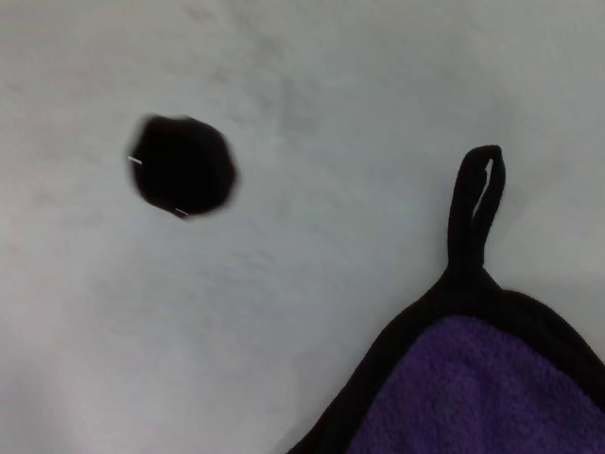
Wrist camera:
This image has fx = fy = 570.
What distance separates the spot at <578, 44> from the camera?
roughly 0.251 meters
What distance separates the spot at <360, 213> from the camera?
roughly 0.231 meters
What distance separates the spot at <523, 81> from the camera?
roughly 0.247 meters
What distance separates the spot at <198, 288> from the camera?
roughly 0.224 meters
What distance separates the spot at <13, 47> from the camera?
roughly 0.248 meters
